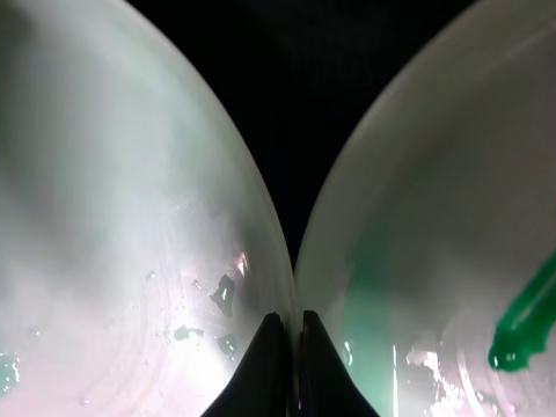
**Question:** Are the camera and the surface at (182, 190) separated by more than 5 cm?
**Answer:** Yes

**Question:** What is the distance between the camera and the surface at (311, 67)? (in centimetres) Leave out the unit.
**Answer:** 10.0

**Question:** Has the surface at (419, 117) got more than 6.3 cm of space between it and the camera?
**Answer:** Yes

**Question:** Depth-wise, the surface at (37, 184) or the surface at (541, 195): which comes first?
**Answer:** surface at (541, 195)

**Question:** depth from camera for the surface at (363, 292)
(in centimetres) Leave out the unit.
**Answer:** 10.5

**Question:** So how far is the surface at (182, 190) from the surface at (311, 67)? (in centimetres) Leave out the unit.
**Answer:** 4.9

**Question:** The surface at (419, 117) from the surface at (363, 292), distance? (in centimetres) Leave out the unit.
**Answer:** 4.9

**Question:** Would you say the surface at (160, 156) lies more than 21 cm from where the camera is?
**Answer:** No

